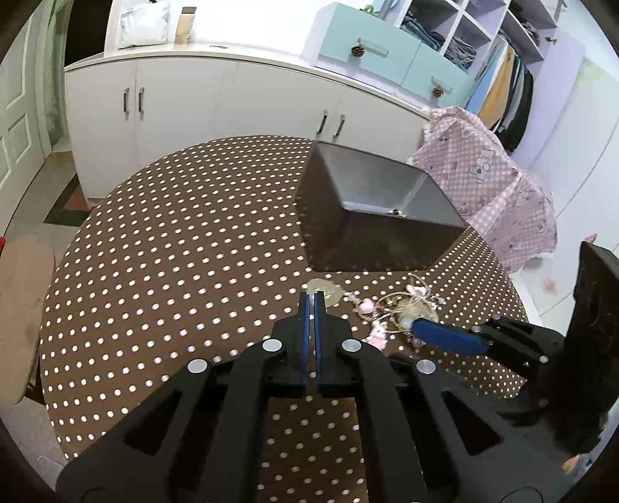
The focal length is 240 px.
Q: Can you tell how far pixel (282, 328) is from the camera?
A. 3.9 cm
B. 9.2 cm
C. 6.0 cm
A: B.
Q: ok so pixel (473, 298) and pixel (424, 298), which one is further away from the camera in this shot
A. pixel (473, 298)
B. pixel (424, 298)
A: A.
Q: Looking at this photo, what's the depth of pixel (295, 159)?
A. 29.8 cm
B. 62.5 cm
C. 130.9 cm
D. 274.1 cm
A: A.
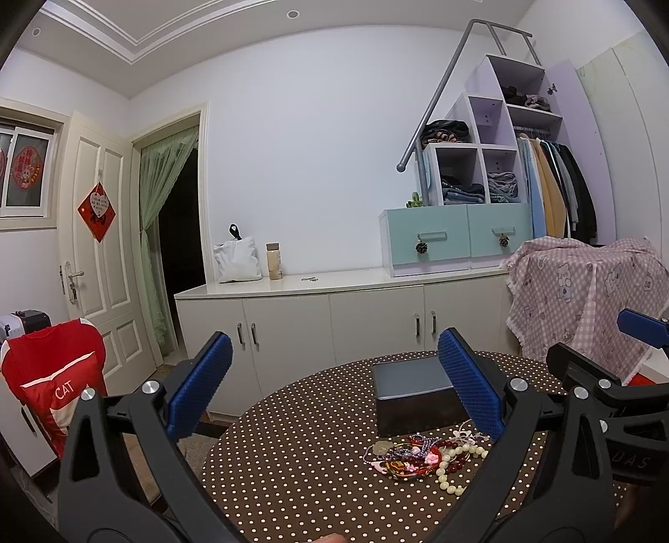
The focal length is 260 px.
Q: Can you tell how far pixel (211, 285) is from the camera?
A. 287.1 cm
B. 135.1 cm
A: B.
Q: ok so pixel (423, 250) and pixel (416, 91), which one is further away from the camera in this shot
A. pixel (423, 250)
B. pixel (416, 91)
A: B.
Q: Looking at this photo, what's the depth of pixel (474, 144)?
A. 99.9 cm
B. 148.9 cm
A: A.
